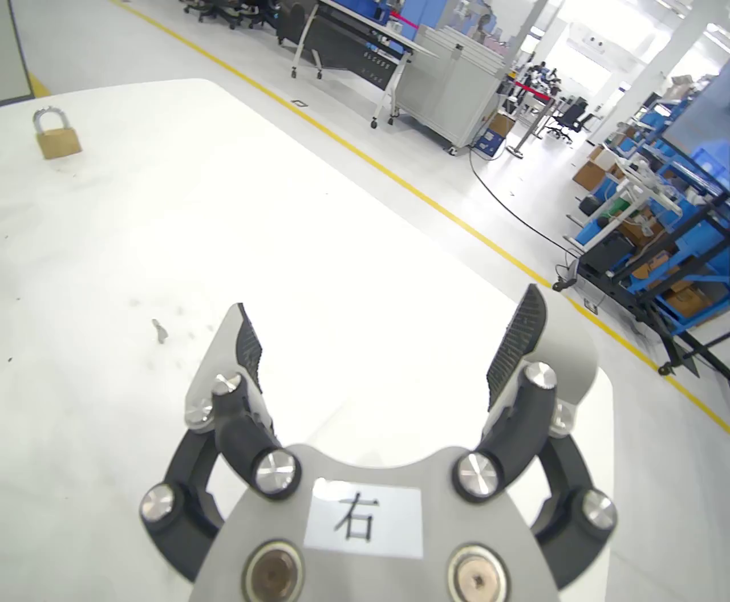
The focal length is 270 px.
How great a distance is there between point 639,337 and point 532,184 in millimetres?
1967

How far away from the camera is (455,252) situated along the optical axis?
1.761m

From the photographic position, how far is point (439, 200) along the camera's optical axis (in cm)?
212.0

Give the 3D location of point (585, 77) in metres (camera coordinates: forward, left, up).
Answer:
(4.670, -3.972, 3.837)

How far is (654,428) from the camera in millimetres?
1384

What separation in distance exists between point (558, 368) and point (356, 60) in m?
3.187

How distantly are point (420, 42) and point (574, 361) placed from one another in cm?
337.6

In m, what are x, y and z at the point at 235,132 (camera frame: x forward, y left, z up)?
(0.476, 0.238, 0.277)

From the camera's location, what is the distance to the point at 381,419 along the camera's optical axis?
265 millimetres

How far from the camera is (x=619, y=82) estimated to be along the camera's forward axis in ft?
14.711

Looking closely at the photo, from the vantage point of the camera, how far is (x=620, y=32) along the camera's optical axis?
406.4 centimetres

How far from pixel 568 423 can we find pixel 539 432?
18 millimetres

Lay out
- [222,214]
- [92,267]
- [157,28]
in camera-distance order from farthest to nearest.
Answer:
[157,28]
[222,214]
[92,267]

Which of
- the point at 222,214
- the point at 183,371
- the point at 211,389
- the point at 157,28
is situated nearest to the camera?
the point at 211,389

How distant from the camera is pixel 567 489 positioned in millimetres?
65

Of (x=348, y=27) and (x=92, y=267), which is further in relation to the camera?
(x=348, y=27)

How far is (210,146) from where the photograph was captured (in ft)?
1.398

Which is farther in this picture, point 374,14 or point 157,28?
point 157,28

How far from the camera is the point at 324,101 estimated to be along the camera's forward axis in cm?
251.7

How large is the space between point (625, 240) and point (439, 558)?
89.45 inches

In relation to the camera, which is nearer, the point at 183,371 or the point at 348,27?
the point at 183,371

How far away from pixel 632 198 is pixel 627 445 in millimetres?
2013

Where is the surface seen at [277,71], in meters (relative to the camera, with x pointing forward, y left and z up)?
(2.591, 0.901, 2.123)
